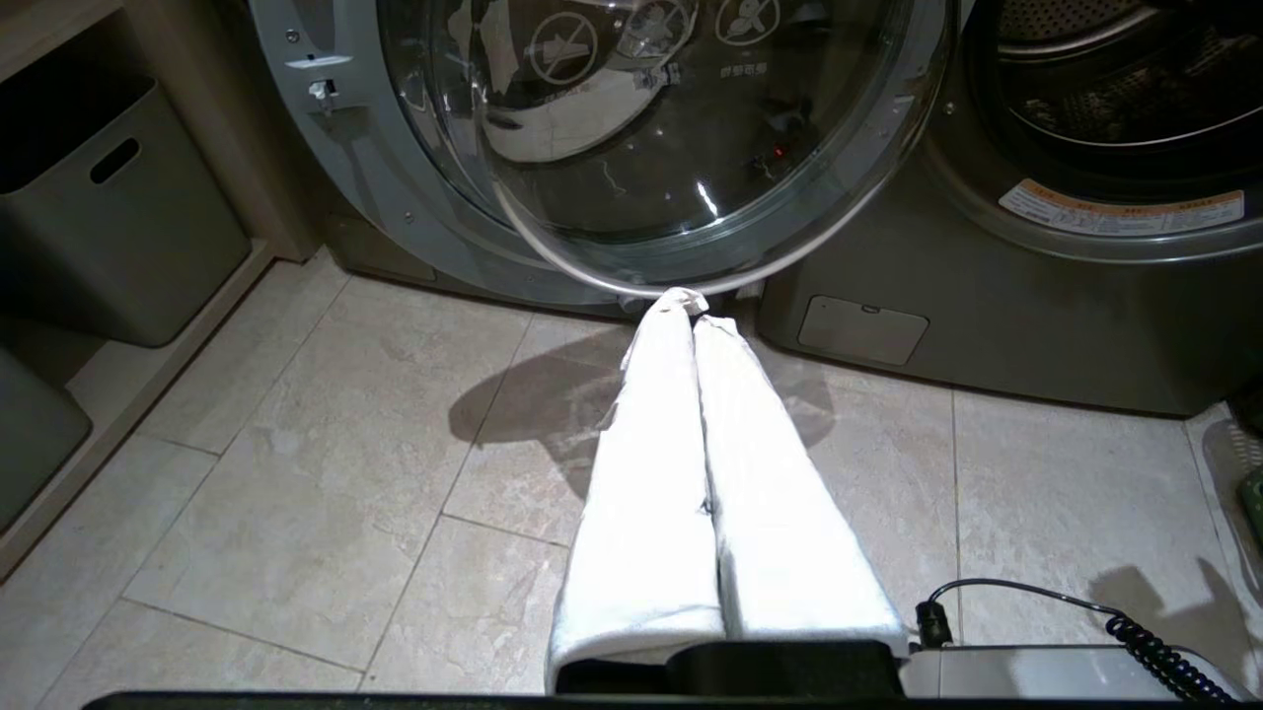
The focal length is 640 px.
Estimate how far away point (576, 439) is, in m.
0.963
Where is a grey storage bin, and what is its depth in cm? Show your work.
Location: (124, 245)
Edge pixels: (124, 76), (124, 340)
Size in the image = 340 - 76 = 264 px
True size ≈ 37.7 cm
Distance from the camera = focal length × true size / size in the image = 640 × 37.7 / 264 = 91.4 cm
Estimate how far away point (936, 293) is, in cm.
85.0
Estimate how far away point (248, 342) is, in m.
1.075
